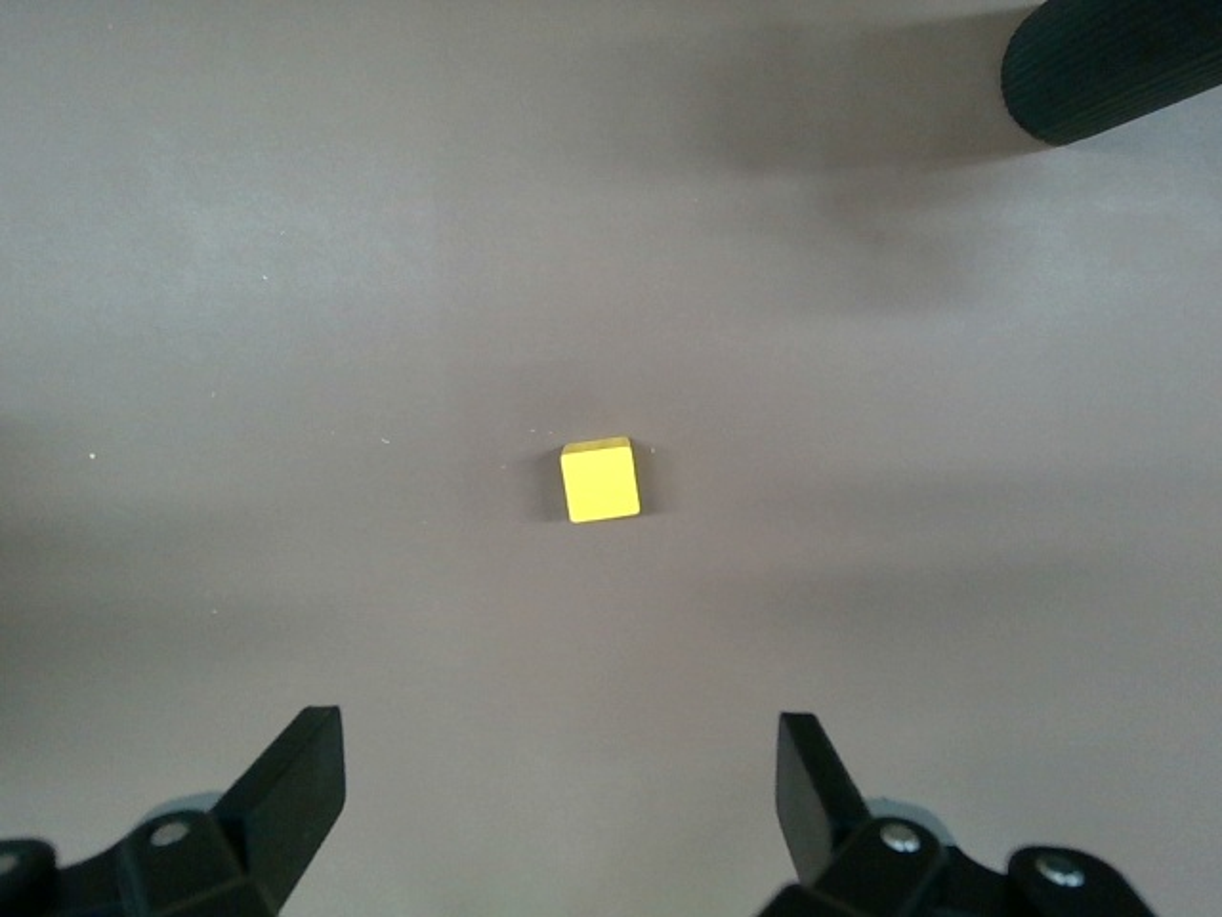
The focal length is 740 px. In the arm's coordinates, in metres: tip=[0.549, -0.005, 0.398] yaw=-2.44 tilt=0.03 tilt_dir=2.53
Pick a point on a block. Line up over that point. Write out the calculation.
Block: at (598, 478)
Going straight down, the gripper lands at: (591, 474)
Gap right in the image ≈ 0.006 m
Gap up in the image ≈ -0.002 m
Image right, in the arm's axes = (cos(yaw), sin(yaw)) = (cos(-2.44), sin(-2.44)) = (-0.764, -0.645)
Image up, in the arm's axes = (-sin(yaw), cos(yaw)) = (0.645, -0.764)
Move = gap right × image right + gap up × image up = 0.006 × (-0.764, -0.645) + (-0.002) × (0.645, -0.764) = (-0.006, -0.002) m
Target = tip + move = (0.549, -0.005) + (-0.006, -0.002) = (0.543, -0.007) m
Distance to move = √((-0.006)² + (-0.002)²) = 0.006 m
Lined up before the move (within 0.02 m)? 0.006 < 0.02, so yes
